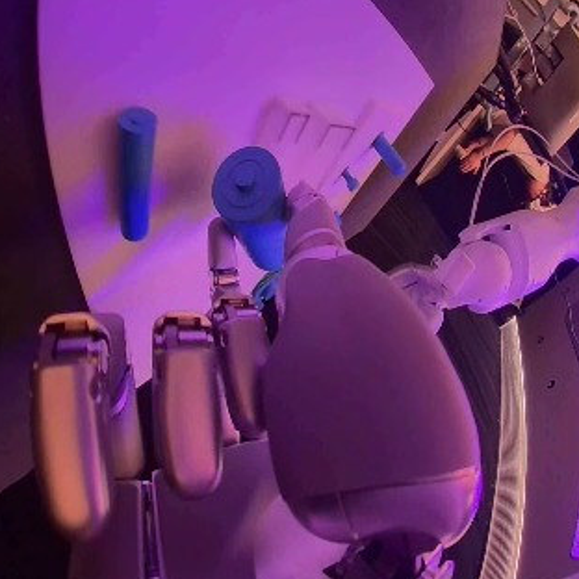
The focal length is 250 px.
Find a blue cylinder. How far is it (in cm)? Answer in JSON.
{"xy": [136, 125], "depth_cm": 6.9}
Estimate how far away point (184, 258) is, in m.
0.17
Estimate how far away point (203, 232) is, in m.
0.17
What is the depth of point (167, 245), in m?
0.15
